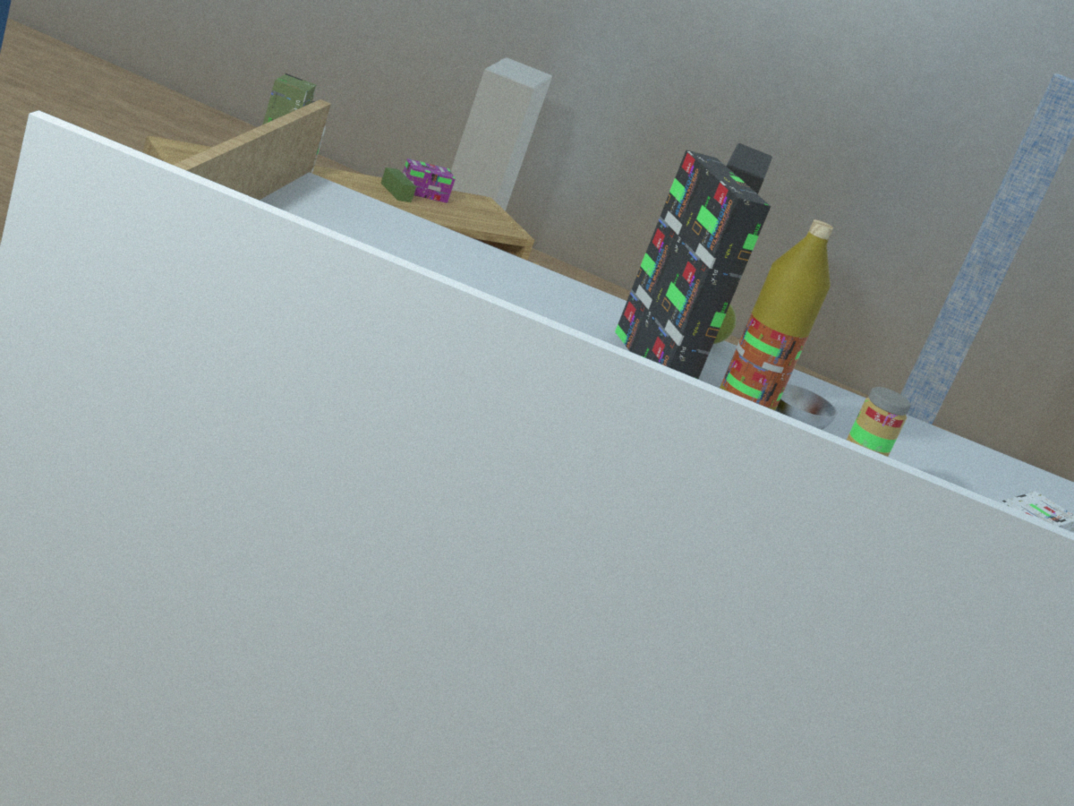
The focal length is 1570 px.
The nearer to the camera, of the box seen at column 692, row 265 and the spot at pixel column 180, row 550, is the spot at pixel column 180, row 550.
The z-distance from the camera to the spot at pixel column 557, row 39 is 5.42m.
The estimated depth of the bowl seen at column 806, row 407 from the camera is 2.38m.
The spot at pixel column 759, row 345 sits 2.23m from the camera.
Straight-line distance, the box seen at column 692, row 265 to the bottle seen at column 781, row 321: 0.16m.
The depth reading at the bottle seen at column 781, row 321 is 2.21m.
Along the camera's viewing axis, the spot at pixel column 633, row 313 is 2.41m out.
